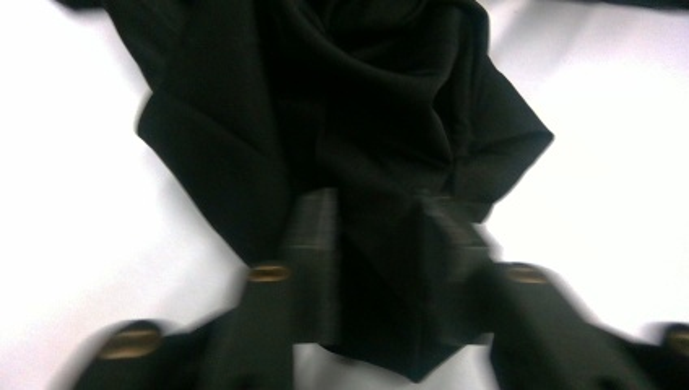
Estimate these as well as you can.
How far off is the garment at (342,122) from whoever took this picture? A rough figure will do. Approx. 101 mm.
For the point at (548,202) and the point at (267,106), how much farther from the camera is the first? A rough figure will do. Approx. 30 mm.
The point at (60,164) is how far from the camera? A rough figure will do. Approx. 128 mm.
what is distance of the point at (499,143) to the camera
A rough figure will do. Approx. 109 mm.
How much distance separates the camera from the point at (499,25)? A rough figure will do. Approx. 152 mm.
